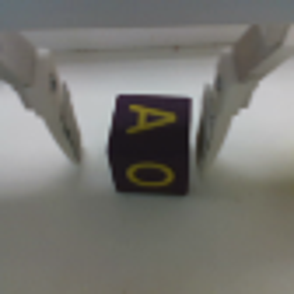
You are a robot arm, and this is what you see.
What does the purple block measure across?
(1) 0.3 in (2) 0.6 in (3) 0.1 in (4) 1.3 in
4
